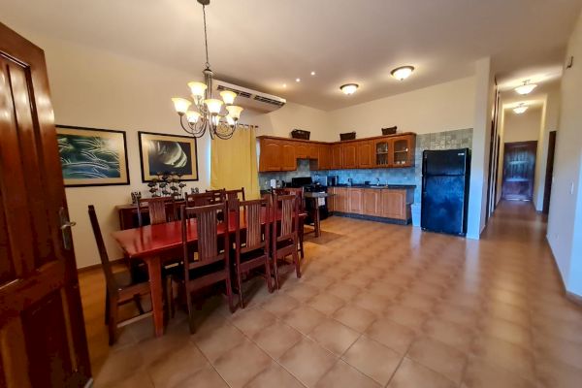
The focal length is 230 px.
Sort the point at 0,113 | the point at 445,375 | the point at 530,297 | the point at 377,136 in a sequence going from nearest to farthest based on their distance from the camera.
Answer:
the point at 0,113
the point at 445,375
the point at 530,297
the point at 377,136

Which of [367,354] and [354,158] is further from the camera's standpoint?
[354,158]

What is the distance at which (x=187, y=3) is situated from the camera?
235cm

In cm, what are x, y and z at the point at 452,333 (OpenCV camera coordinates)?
(125, 108, 182)

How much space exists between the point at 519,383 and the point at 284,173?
5016 millimetres

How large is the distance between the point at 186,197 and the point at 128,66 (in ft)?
7.53

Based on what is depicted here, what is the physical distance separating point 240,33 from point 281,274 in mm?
3027

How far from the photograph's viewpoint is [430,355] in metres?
1.61

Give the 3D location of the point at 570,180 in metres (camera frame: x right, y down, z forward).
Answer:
(3.02, -0.14, 2.53)

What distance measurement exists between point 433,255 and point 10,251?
411 cm

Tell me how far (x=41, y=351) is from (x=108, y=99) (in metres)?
3.28

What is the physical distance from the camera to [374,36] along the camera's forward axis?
3021mm

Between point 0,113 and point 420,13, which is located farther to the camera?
point 420,13

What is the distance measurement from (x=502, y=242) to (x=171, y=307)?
4.96 meters

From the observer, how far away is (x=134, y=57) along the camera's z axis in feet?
11.3

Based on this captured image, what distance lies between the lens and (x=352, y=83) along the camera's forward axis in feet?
15.3

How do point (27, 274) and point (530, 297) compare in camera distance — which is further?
point (530, 297)

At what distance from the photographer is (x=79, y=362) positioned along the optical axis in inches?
53.6

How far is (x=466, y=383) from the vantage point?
140cm

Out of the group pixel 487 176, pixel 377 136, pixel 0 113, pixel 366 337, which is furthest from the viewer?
pixel 377 136

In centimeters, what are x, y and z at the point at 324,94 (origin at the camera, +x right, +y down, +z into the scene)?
(76, -226, 532)

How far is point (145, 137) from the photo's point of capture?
11.8ft

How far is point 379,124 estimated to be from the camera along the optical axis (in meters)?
5.84
